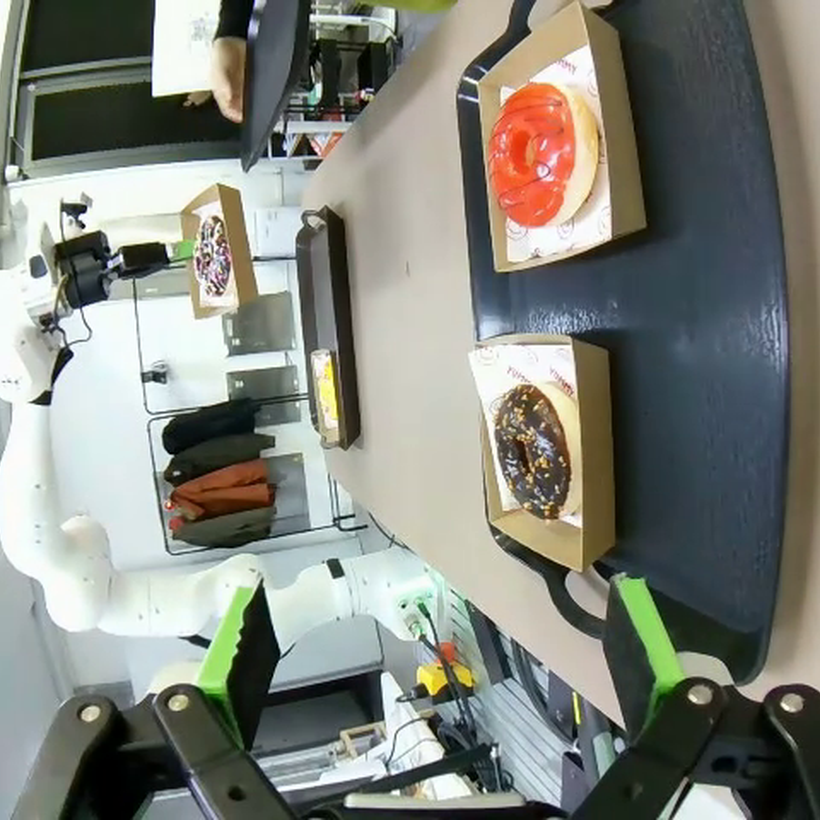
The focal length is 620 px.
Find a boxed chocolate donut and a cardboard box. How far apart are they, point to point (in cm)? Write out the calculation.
Boxed chocolate donut: pixel (544, 385), depth ≈ 39.7 cm
Cardboard box: pixel (573, 29), depth ≈ 29.6 cm
Offset in the image plane ≈ 19.9 cm
Depth offset = 39.7 − 29.6 = 10.1 cm
Distance = √(offset in the image plane² + depth offset²) = √(19.9² + 10.1²) = 22.3 cm
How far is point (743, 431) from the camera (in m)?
0.276
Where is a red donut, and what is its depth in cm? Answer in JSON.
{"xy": [544, 146], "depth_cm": 33.3}
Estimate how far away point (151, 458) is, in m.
4.164
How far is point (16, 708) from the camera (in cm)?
286.4
